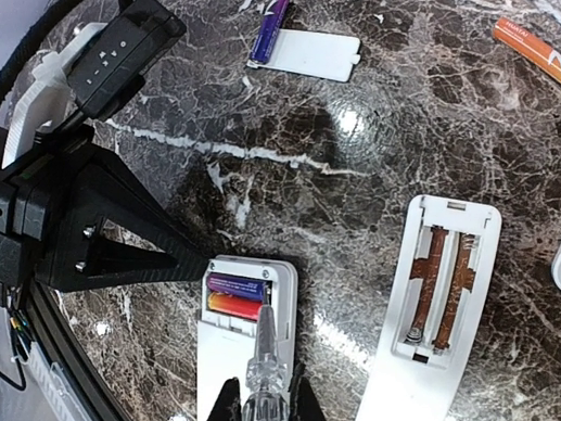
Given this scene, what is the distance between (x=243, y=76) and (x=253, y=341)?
14.2cm

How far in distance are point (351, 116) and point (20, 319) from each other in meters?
0.429

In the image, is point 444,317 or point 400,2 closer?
point 444,317

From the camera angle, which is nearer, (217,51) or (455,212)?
(455,212)

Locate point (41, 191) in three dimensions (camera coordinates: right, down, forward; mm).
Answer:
(-90, -7, 120)

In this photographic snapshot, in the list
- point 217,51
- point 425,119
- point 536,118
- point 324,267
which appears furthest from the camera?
point 217,51

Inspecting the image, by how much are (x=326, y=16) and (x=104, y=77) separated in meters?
0.115

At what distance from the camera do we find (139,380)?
0.781ft

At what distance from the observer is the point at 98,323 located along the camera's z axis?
268 millimetres

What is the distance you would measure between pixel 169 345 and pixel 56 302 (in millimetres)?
172

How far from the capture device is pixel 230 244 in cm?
19.9

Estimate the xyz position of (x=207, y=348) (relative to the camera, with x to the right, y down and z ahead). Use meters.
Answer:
(-0.038, 0.073, 0.184)

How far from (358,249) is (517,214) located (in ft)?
0.230

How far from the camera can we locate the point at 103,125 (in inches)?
10.95

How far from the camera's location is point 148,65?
0.139m

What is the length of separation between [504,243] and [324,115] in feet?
0.327

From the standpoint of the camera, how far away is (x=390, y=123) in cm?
15.7

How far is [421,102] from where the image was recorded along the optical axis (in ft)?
0.489

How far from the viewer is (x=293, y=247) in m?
0.179

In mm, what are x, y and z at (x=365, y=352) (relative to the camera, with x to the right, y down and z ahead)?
(38, 63, 156)

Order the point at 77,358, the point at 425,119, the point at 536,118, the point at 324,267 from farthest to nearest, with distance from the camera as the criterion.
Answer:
the point at 77,358
the point at 324,267
the point at 425,119
the point at 536,118

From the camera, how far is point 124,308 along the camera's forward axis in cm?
24.8

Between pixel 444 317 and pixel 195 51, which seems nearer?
pixel 444 317
